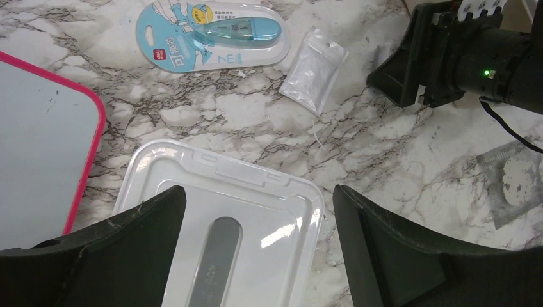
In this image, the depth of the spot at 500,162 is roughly 0.441 meters.
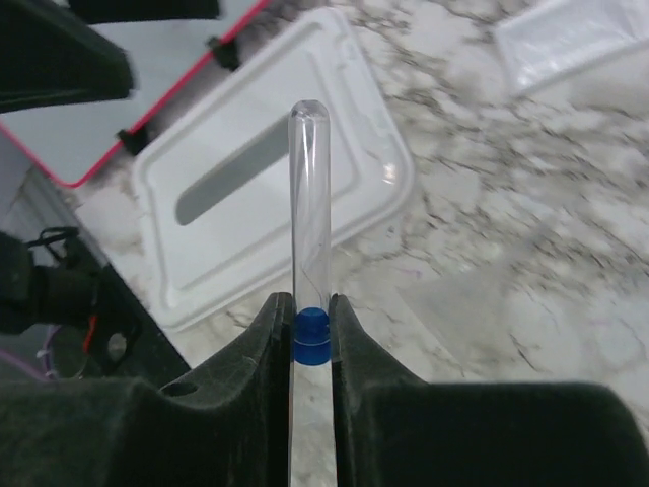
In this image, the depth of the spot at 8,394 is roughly 0.034 meters.
